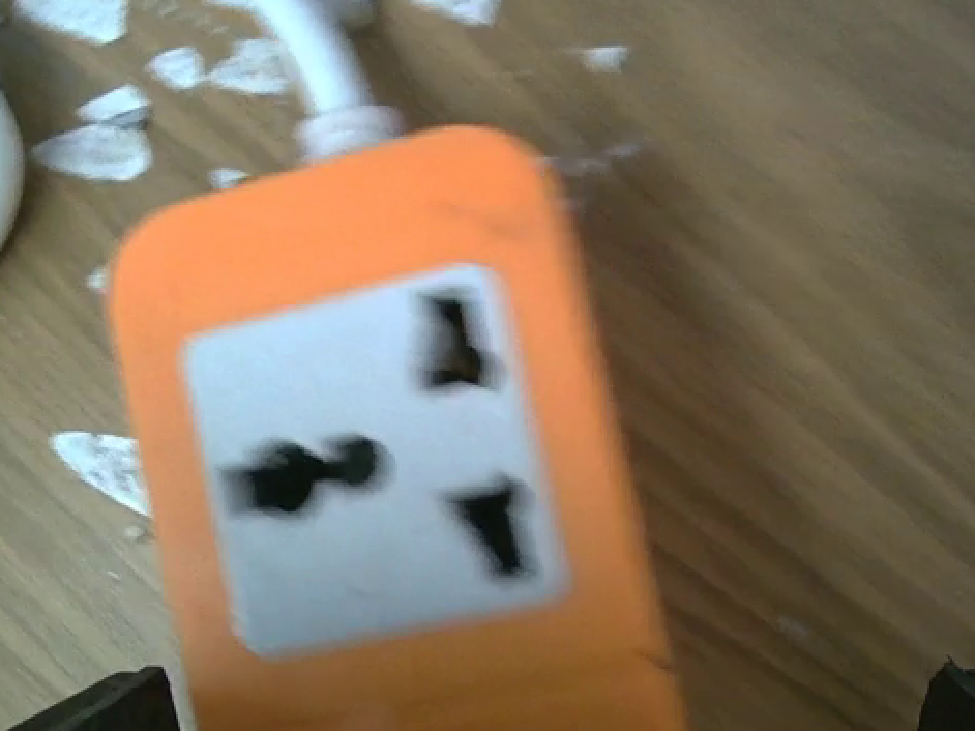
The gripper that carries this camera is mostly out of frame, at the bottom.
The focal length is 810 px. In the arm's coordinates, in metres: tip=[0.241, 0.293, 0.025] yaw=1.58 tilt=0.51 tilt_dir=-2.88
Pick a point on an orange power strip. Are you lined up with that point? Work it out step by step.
Orange power strip: at (408, 580)
Going straight down, the gripper lands at: (551, 718)
Gap right in the image ~ -0.011 m
Gap up in the image ~ 0.019 m
Image right, in the arm's axes = (cos(yaw), sin(yaw)) = (cos(1.58), sin(1.58)) = (-0.009, 1.000)
Image up, in the arm's axes = (-sin(yaw), cos(yaw)) = (-1.000, -0.009)
Move = gap right * image right + gap up * image up = -0.011 * (-0.009, 1.000) + 0.019 * (-1.000, -0.009) = (-0.019, -0.011) m
Goal = tip + move = (0.241, 0.293) + (-0.019, -0.011) = (0.222, 0.282) m
Length of the move = sqrt((-0.019)**2 + (-0.011)**2) = 0.022 m
Lined up (within 0.02 m)? 0.022 >= 0.02, so no
